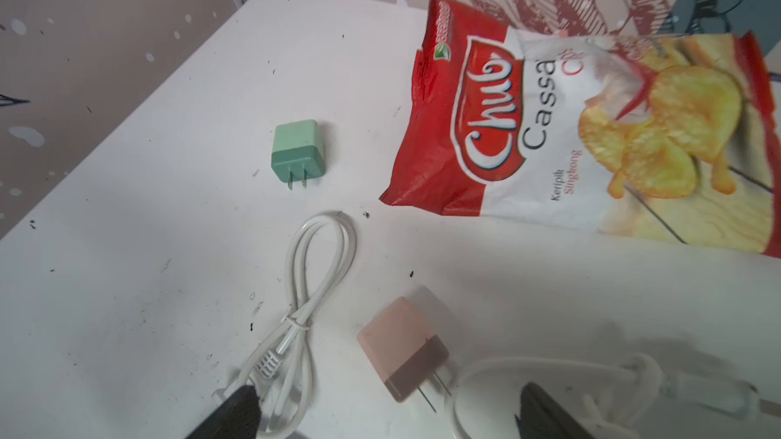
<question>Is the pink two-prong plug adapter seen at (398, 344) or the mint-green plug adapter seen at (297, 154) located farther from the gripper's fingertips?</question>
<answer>The mint-green plug adapter</answer>
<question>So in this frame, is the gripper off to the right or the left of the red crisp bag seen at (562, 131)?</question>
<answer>Left</answer>
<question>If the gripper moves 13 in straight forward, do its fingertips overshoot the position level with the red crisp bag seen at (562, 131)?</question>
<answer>Yes</answer>
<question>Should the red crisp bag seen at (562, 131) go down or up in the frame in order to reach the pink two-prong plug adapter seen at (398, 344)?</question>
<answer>Down</answer>
